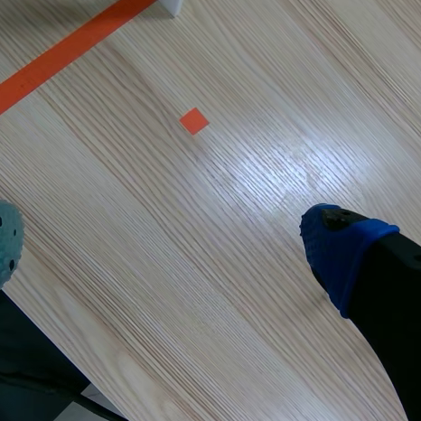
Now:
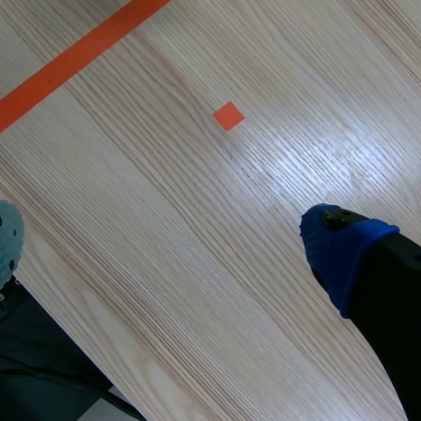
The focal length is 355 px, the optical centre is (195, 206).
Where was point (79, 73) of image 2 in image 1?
[52, 79]
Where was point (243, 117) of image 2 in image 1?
[208, 123]
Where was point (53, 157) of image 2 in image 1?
[26, 159]
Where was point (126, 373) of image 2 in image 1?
[99, 366]
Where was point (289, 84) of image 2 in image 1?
[250, 92]
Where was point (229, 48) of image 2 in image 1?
[195, 58]
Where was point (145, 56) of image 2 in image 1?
[115, 64]
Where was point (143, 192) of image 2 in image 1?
[114, 192]
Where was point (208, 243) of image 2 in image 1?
[176, 240]
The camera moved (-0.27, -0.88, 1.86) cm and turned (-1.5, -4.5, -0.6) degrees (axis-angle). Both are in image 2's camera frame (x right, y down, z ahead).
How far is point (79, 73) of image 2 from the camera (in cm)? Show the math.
In image 1: (52, 79)
Lens distortion: small
With the camera's turn undone = (52, 79) rotated by (1.5, 4.5, 0.6) degrees = (84, 71)
Disparity in x = 84 - 79 = 5 px, too small to triangulate
Estimated depth ≈ 28.2 cm
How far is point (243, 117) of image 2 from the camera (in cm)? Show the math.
In image 1: (208, 123)
Lens distortion: small
With the camera's turn undone = (208, 123) rotated by (1.5, 4.5, 0.6) degrees = (237, 113)
Disparity in x = 237 - 243 = -6 px, too small to triangulate
Estimated depth ≈ 29.8 cm
